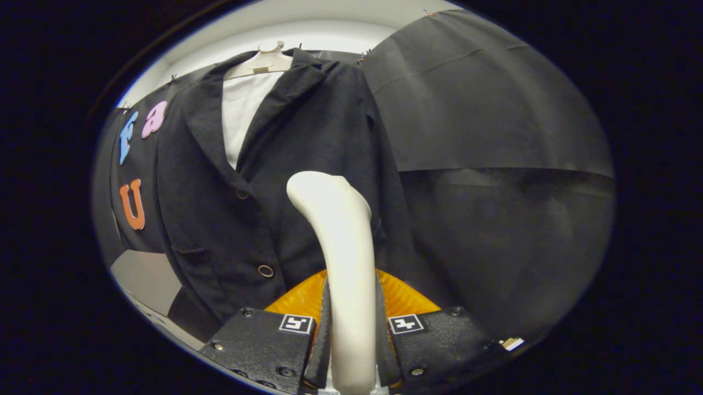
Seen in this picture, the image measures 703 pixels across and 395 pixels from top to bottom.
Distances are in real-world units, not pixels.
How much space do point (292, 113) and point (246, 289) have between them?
29.5cm

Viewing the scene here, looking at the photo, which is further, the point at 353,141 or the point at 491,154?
the point at 491,154

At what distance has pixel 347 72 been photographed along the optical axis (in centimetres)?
25.2

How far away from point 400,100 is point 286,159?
52.0 cm

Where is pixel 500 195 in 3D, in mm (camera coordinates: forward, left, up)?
(306, -332, 14)

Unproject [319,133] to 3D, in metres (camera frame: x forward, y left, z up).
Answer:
(0.227, 0.052, 0.108)

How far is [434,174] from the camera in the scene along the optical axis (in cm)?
46.5

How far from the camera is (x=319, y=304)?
0.283ft

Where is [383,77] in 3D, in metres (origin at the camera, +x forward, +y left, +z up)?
(0.558, -0.114, 0.598)

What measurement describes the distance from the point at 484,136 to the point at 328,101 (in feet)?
1.149

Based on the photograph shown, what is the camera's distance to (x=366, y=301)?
97 mm

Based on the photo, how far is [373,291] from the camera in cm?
10.4

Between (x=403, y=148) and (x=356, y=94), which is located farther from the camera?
(x=403, y=148)

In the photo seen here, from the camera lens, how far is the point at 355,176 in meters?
0.251

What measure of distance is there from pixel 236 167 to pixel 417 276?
70.4cm

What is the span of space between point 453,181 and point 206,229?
529 millimetres

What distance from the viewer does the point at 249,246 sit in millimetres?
191

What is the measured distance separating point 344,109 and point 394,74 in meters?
0.507

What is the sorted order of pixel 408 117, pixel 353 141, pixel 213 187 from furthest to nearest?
pixel 408 117 > pixel 353 141 > pixel 213 187

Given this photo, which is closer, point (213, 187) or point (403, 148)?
point (213, 187)

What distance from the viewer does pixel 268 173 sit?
20.1cm

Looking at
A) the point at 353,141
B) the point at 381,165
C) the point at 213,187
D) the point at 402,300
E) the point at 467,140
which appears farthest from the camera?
the point at 467,140

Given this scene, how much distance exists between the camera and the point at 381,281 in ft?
0.384
